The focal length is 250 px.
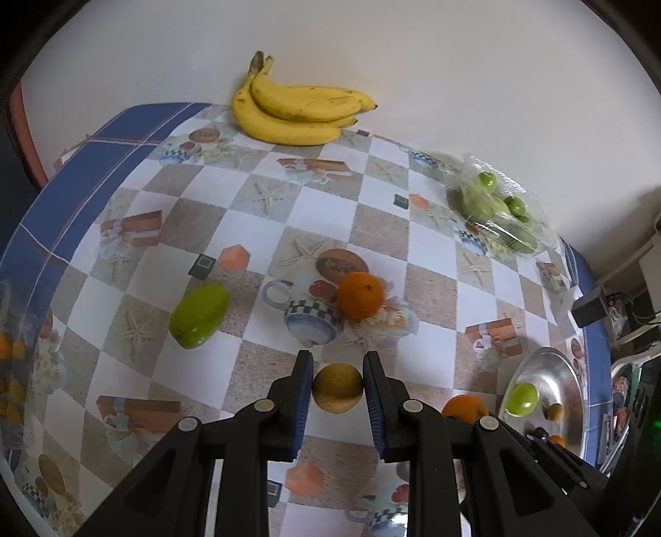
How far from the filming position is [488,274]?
0.29 metres

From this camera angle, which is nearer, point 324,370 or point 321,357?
point 324,370

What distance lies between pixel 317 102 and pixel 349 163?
10.1 centimetres

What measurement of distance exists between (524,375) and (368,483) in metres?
0.22

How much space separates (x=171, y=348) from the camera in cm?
17.5

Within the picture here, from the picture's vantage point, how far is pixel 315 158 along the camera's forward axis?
0.31 m

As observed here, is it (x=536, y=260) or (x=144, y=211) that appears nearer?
(x=144, y=211)

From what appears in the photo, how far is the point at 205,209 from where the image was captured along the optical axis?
0.23 metres

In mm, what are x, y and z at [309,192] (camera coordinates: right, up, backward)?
(-29, 111, -272)

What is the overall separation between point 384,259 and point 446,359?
0.12 meters

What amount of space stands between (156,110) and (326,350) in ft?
1.78

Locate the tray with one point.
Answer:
[574,384]

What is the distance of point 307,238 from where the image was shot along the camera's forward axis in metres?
0.25

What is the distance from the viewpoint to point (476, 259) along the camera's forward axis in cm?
29.1

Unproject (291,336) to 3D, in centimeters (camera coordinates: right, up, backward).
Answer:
(-3.6, -3.7, -20.5)

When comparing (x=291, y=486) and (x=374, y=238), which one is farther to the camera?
(x=374, y=238)

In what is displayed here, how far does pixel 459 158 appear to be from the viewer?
373 millimetres

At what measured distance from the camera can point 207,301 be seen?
17.1cm
